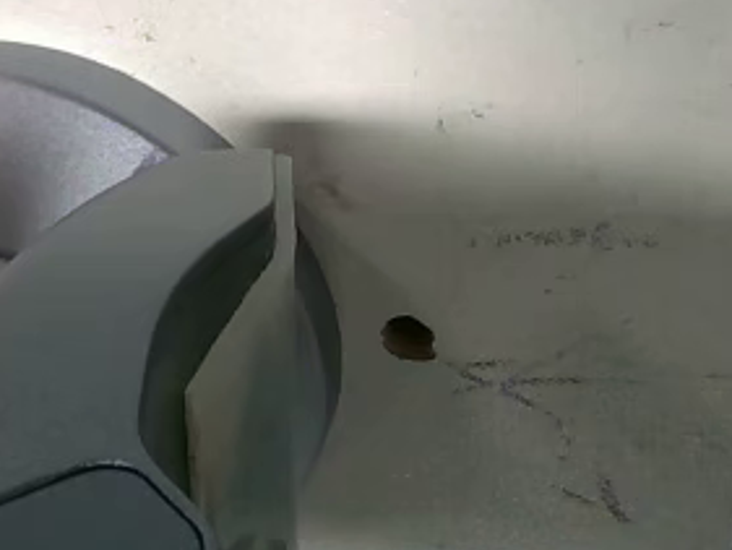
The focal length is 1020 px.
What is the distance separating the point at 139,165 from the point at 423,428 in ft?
0.21

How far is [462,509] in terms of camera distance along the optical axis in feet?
0.59

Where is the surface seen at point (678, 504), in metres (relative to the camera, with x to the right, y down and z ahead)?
(0.049, 0.036, 0.167)

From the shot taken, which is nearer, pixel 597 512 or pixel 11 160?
pixel 11 160

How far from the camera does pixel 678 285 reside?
144 mm

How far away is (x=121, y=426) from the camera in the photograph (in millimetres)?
76

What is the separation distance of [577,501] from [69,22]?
0.11 metres

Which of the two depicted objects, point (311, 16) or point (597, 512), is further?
point (597, 512)

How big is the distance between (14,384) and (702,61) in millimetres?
90

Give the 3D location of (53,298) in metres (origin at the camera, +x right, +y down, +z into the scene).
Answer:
(-0.028, 0.002, 0.089)

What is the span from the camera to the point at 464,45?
0.434 ft

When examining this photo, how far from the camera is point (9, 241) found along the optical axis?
14.2 cm

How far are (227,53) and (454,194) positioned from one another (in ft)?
0.12

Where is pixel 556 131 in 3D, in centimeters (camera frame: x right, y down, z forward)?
(2.4, -1.9, 13.6)

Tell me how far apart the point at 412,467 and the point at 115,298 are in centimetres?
9.8

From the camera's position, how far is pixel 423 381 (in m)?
0.17

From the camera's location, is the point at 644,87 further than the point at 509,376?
No

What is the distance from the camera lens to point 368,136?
0.14 metres

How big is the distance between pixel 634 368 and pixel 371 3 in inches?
2.58

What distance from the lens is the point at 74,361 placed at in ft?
0.27

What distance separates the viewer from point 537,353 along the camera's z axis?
15.6cm
